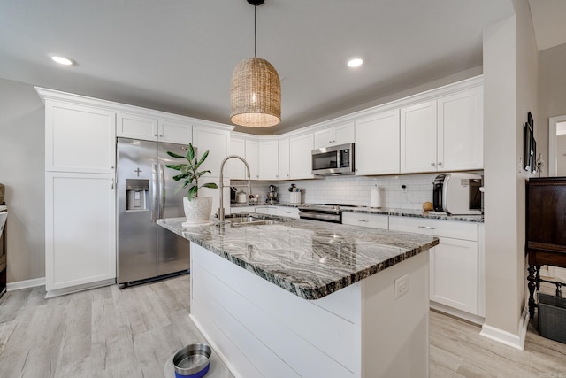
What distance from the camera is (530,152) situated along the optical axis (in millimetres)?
2301

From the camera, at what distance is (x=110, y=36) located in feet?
6.68

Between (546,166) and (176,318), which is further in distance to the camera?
(546,166)

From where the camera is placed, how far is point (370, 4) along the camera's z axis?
5.67 ft

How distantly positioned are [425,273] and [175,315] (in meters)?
2.20

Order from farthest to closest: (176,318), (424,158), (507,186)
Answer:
(424,158)
(176,318)
(507,186)

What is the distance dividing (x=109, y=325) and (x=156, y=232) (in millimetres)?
1206

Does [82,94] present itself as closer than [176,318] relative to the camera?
No

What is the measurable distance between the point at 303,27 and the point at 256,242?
5.75 ft

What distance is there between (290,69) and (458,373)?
2910 mm

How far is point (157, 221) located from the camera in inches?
80.2

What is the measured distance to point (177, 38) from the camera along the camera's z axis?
2.09 meters

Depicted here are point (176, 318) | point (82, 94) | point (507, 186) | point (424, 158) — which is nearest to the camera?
point (507, 186)

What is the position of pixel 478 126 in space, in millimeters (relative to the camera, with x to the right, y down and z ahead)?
(1845, -594, 2303)

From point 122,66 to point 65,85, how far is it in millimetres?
1107

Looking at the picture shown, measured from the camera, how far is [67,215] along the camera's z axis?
2777 millimetres

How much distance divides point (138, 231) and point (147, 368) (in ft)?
5.94

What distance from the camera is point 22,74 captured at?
2.75m

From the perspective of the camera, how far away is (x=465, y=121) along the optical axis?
7.83ft

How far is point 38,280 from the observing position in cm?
307

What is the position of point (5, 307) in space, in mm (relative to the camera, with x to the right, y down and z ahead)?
(-2827, 1208, 2482)

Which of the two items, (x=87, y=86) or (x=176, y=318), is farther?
(x=87, y=86)

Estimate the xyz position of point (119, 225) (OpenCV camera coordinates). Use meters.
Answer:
(-1.99, 0.44, 2.97)
